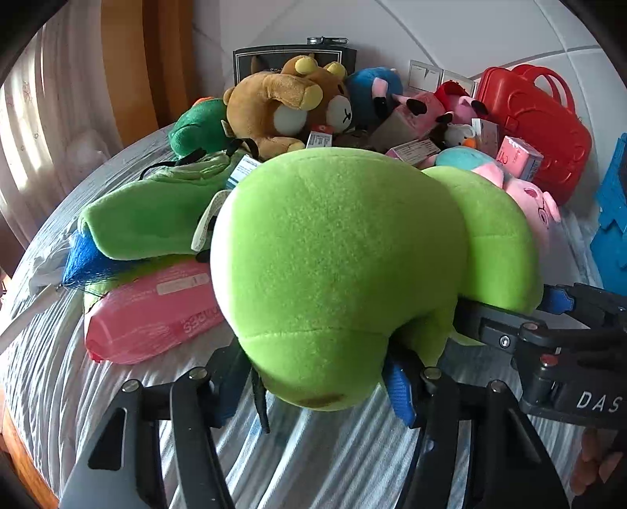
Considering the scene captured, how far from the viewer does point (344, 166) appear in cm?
8.0

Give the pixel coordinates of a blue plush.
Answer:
(372, 90)

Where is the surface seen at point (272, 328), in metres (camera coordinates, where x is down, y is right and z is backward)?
(0.022, -0.014, -0.080)

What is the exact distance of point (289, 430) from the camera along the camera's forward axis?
122 millimetres

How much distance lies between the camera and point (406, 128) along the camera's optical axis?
0.847 feet

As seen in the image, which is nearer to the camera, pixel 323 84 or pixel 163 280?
pixel 163 280

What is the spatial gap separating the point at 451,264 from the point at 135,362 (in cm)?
21.1

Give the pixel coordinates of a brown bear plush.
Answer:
(283, 106)

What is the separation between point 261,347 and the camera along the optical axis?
0.083m

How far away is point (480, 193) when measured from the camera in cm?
9.4

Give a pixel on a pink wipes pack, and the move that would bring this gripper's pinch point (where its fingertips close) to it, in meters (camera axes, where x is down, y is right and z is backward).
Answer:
[156,310], offset (-0.002, -0.109, -0.010)

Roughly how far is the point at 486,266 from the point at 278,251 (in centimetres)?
9.3

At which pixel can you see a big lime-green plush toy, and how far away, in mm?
(337, 249), 77 mm

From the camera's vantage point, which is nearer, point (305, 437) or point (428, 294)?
point (428, 294)

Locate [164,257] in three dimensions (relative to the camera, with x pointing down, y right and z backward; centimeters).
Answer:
(-0.5, -10.9, -15.4)

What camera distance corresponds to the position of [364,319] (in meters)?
0.080

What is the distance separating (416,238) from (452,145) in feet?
1.045

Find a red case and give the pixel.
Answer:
(537, 116)

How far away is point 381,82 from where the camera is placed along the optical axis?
246 mm

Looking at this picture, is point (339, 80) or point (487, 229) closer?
point (487, 229)

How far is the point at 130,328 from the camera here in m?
0.131

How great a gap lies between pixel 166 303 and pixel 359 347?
0.134m
